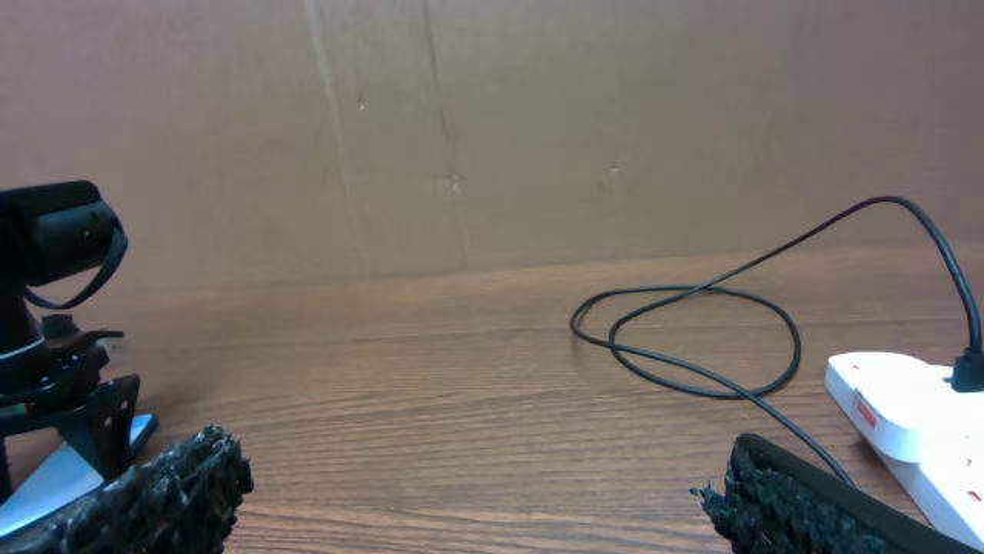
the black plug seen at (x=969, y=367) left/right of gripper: right
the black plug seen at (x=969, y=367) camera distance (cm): 27
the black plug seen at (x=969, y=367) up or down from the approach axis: down
